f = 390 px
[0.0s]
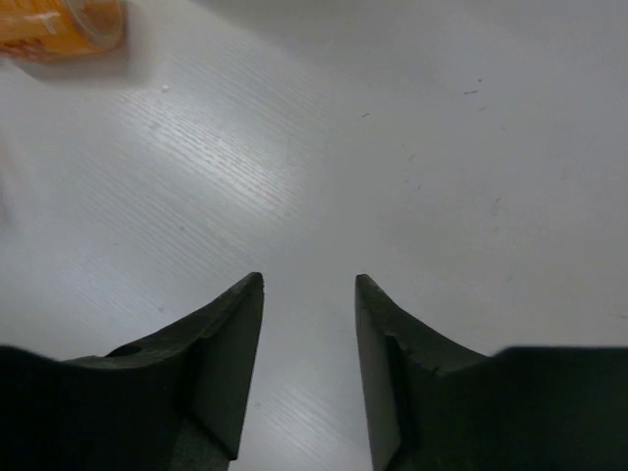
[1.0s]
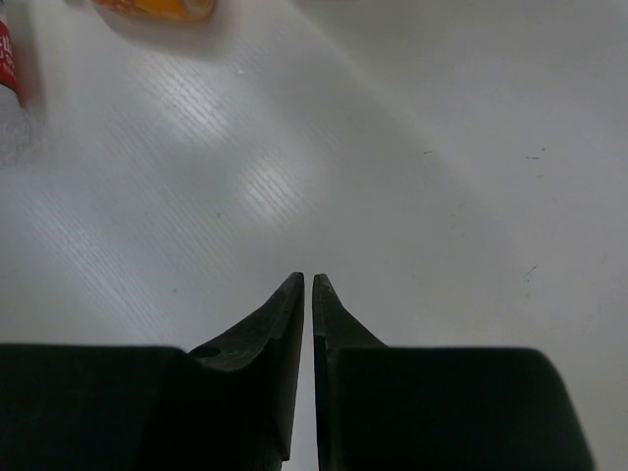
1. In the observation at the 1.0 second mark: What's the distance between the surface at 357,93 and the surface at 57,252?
The Euclidean distance from the surface at 357,93 to the surface at 57,252 measures 9.7 inches.
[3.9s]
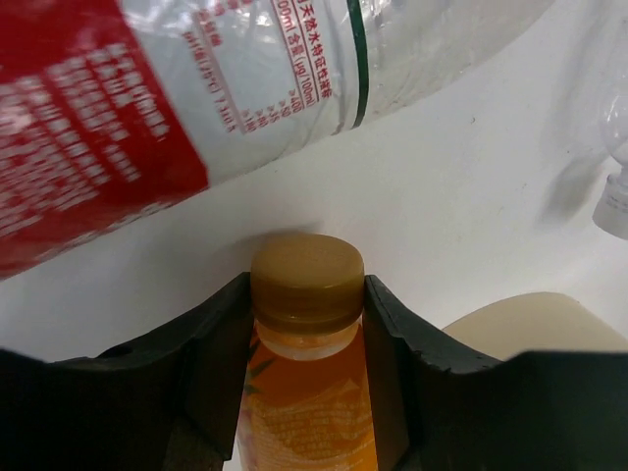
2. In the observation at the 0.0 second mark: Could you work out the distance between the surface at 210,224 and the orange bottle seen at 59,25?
The estimated distance from the orange bottle seen at 59,25 to the surface at 210,224 is 6.2 inches.
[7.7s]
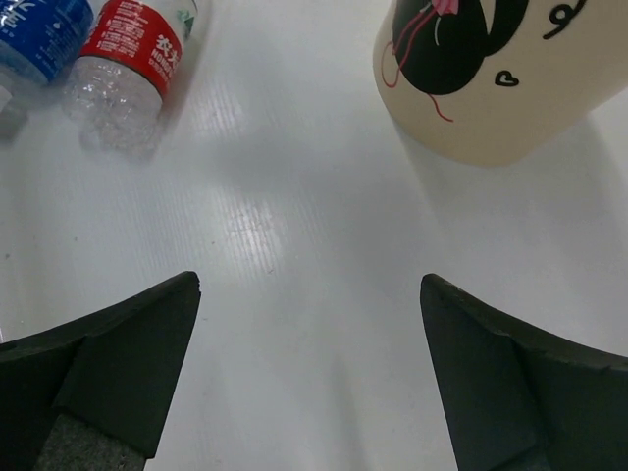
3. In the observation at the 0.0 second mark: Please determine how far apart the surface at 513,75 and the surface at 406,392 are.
The distance separating the surface at 513,75 and the surface at 406,392 is roughly 11.8 inches.
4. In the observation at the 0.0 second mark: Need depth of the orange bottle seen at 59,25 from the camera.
Looking through the camera, the orange bottle seen at 59,25 is about 9.6 inches away.
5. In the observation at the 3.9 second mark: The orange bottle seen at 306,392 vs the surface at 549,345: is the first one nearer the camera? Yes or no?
Yes
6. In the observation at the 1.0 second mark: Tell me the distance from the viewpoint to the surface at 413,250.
As far as I can tell, the surface at 413,250 is 11.0 inches from the camera.
